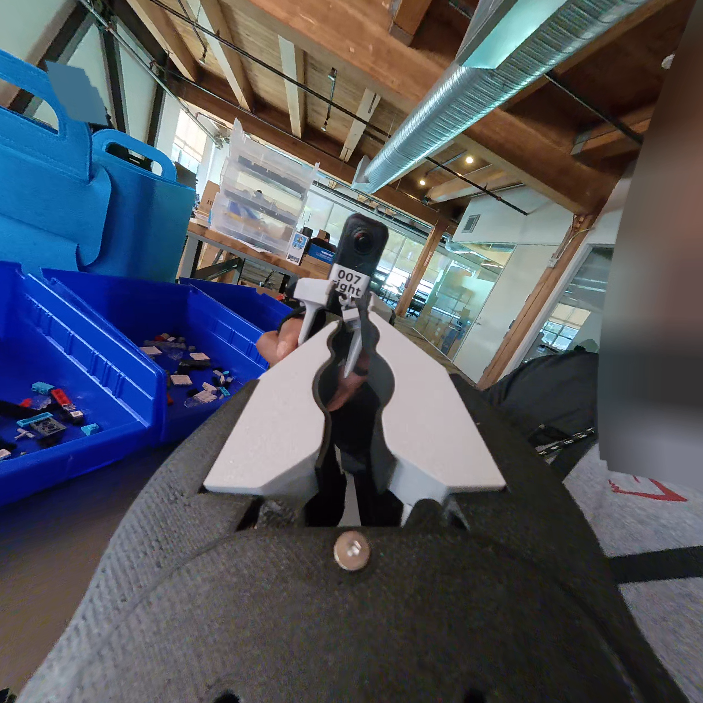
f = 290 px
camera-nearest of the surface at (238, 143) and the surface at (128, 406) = surface at (128, 406)
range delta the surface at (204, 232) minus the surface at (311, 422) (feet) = 4
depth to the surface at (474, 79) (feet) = 7
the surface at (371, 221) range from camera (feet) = 1
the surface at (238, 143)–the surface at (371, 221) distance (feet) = 5
